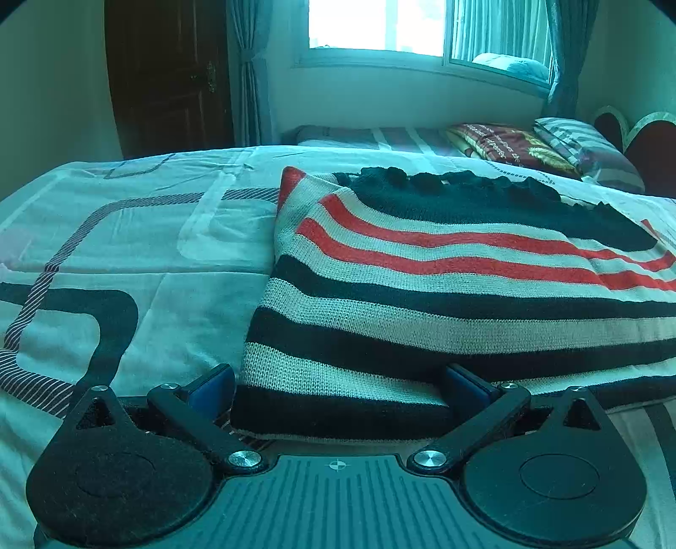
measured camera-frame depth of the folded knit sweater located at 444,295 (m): 0.154
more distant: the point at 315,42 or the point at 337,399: point at 315,42
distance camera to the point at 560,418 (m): 0.068
